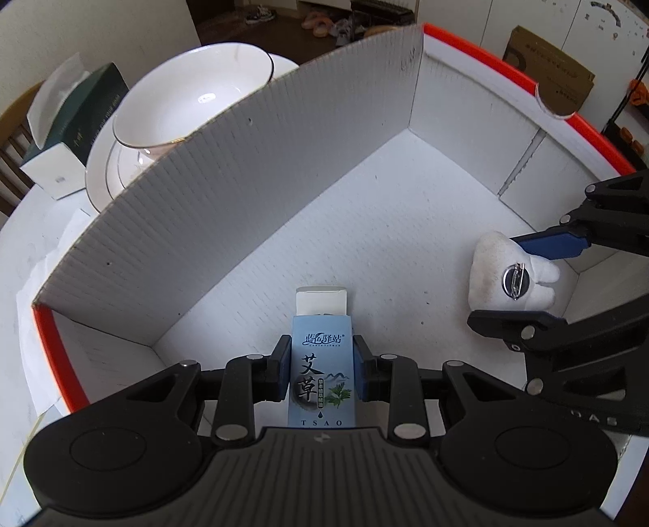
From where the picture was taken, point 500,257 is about 0.146 meters away.
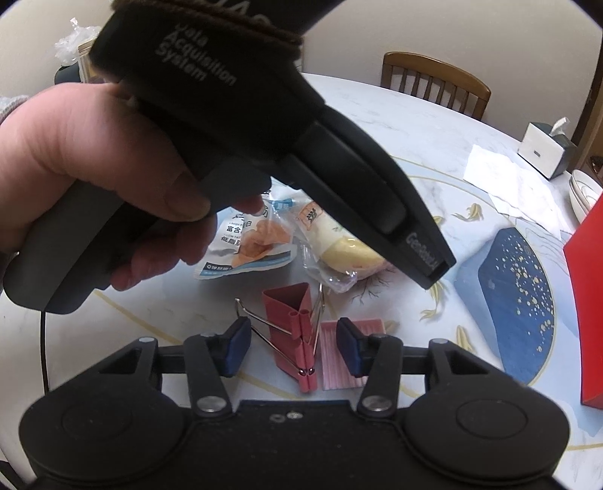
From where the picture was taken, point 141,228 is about 0.095 meters away.
